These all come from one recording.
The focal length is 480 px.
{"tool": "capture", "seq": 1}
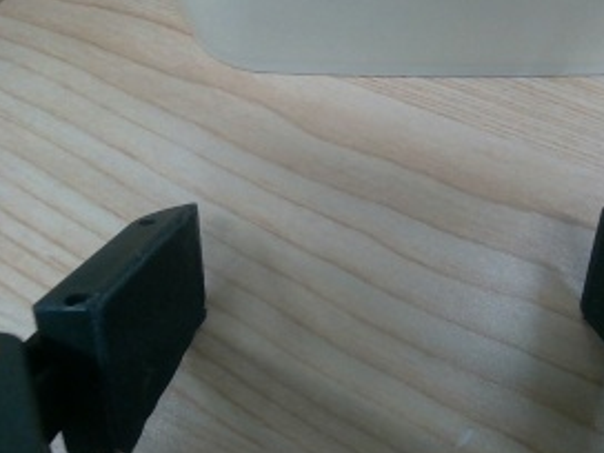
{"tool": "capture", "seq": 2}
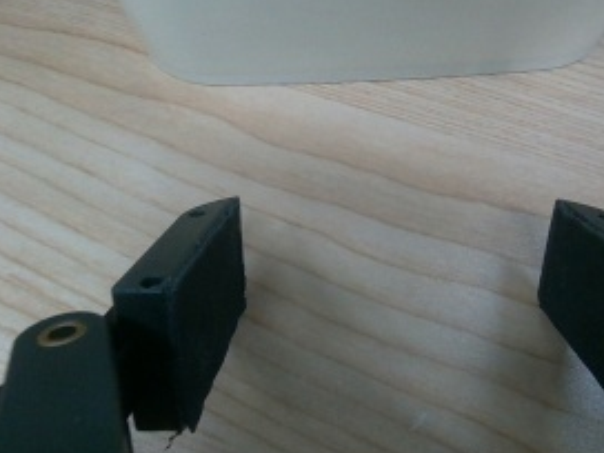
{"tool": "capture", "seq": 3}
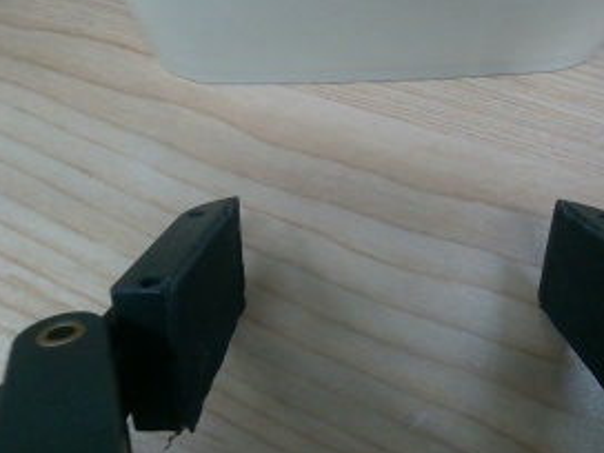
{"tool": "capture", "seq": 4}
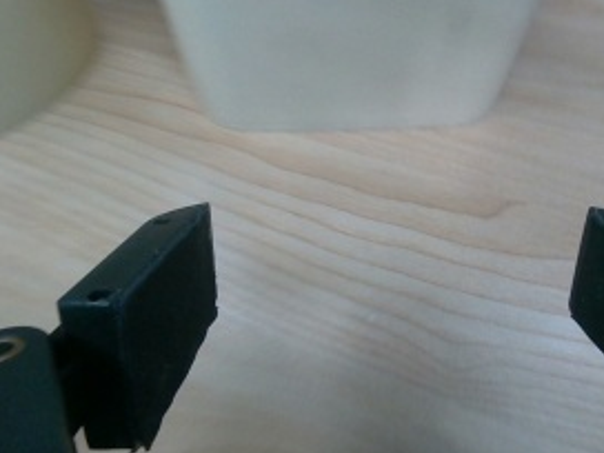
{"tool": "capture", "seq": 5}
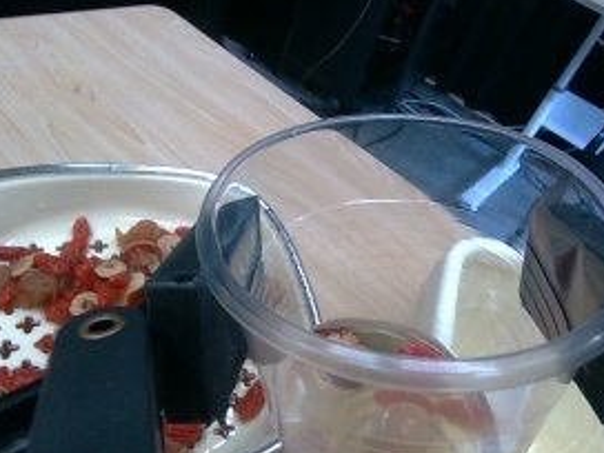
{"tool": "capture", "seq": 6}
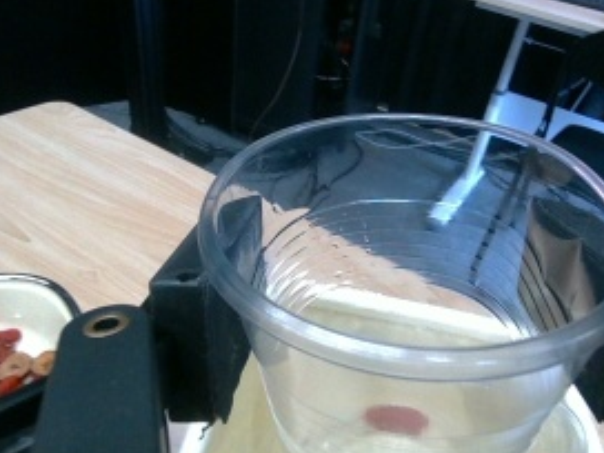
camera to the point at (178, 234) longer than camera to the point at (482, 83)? No
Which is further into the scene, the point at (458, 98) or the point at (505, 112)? point at (458, 98)
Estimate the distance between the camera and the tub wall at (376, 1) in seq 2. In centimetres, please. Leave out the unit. 10.5
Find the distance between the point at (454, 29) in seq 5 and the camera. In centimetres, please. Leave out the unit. 199.0
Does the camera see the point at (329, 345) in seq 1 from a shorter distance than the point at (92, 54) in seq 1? Yes
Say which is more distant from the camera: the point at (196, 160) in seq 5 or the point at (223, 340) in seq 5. point at (196, 160) in seq 5
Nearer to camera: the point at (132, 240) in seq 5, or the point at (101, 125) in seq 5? point at (132, 240) in seq 5
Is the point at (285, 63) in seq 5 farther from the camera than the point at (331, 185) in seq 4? Yes
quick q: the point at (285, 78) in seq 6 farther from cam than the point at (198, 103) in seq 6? No
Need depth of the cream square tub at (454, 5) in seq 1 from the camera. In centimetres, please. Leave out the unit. 10.6
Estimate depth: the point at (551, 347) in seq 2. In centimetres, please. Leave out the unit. 9.8
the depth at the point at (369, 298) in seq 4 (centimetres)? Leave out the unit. 16.7
